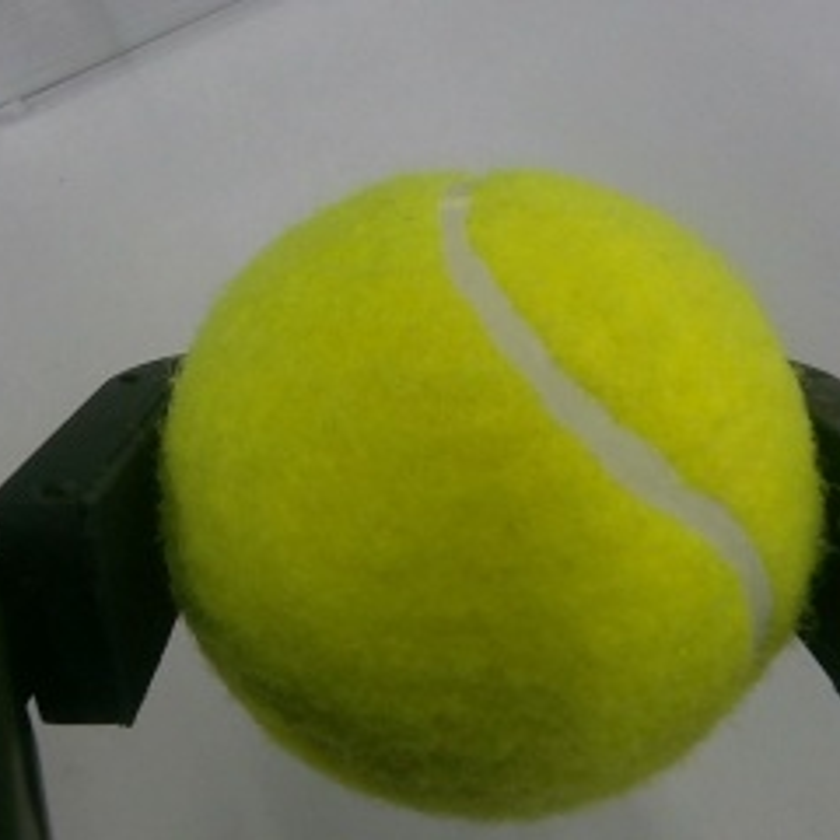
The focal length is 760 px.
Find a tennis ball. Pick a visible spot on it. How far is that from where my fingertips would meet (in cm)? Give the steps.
Where the fingertips would meet: at (468, 463), depth ≈ 11.2 cm
Tennis ball: at (495, 488), depth ≈ 6.3 cm
Ahead = object depth - fingertip depth = 6.3 - 11.2 = -4.9 cm
Right of the fingertips ≈ -0.2 cm
Down from the fingertips ≈ -0.1 cm
Total distance = √(ahead² + right² + down²) = √((-4.9)² + (-0.2)² + (-0.1)²) = 4.9 cm
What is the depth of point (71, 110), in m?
0.22
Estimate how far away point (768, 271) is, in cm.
19.3
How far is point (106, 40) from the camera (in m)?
0.23
